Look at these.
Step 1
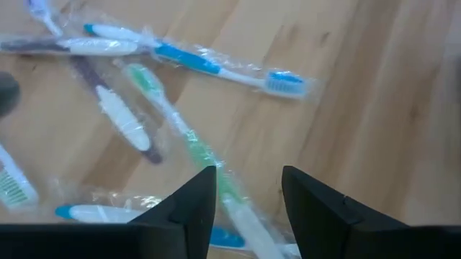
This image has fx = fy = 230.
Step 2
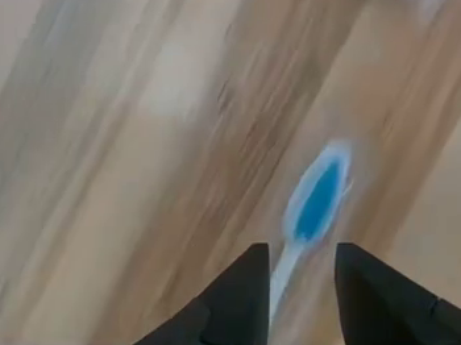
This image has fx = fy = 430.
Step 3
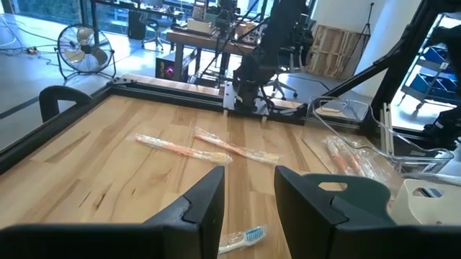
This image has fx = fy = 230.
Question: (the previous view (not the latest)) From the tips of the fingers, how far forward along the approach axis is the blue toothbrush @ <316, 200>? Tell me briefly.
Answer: 27 mm.

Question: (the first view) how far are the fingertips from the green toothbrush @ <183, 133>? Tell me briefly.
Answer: 73 mm.

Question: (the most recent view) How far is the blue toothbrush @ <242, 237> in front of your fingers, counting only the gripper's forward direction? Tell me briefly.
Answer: Close to 143 mm.

